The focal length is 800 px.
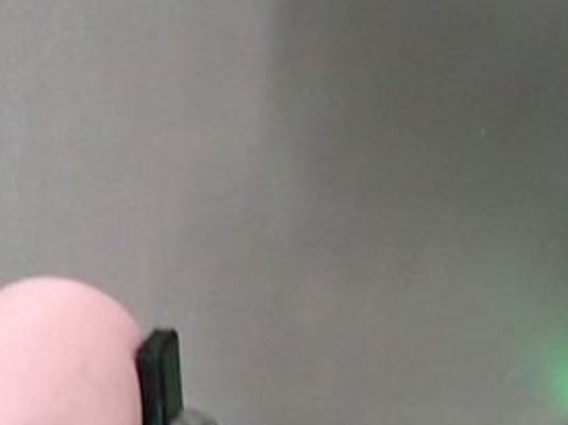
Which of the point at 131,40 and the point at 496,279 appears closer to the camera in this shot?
the point at 131,40

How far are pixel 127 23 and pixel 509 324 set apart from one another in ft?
1.390

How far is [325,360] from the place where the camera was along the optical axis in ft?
2.304

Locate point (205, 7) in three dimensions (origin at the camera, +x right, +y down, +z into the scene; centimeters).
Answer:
(-5.0, -13.0, 50.1)

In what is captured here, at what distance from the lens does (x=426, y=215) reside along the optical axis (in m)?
0.624

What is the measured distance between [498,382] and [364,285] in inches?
7.59

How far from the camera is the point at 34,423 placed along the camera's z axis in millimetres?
210

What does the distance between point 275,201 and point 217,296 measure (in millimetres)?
100

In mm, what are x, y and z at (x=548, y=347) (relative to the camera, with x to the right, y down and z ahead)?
(240, 123, 733)

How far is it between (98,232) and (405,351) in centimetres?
29.3

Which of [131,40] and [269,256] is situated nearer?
[131,40]

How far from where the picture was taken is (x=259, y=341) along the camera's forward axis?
677 millimetres

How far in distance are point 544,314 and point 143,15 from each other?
0.435m

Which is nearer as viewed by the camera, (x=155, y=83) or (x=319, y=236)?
(x=155, y=83)

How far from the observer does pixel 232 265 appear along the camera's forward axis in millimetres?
627

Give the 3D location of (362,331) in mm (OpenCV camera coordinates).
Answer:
(67, 101, 688)

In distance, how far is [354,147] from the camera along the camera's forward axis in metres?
0.578

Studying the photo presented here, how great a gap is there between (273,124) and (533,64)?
18.7 centimetres

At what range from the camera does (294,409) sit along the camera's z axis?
73.5 centimetres

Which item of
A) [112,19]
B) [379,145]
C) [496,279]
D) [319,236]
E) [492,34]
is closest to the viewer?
[112,19]

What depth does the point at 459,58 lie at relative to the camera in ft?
1.797

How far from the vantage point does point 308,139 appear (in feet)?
1.864

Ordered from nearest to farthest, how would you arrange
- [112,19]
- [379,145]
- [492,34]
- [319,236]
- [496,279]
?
[112,19] < [492,34] < [379,145] < [319,236] < [496,279]
